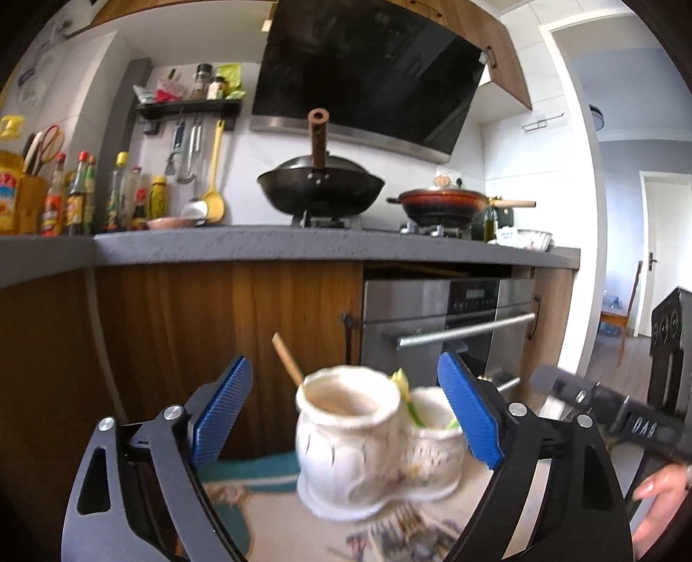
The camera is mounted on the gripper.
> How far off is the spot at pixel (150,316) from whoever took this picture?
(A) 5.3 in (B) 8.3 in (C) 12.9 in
(C)
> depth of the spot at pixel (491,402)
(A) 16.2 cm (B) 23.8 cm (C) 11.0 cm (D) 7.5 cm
(D)
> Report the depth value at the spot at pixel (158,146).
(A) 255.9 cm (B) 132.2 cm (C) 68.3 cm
(C)
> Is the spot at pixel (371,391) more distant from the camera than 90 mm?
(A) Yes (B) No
(A)
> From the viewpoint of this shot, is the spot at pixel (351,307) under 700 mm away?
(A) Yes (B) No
(A)
